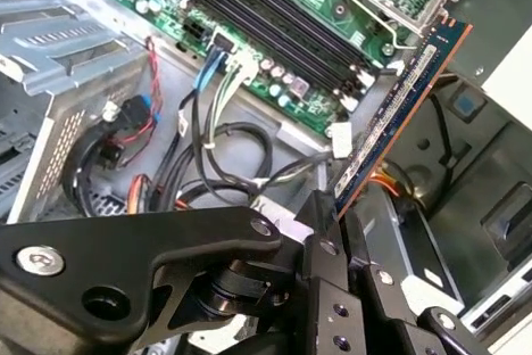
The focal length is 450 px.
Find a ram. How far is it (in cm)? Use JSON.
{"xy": [402, 106], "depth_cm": 13.6}
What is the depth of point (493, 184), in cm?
32.6
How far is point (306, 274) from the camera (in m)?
0.105
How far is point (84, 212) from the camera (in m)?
0.288
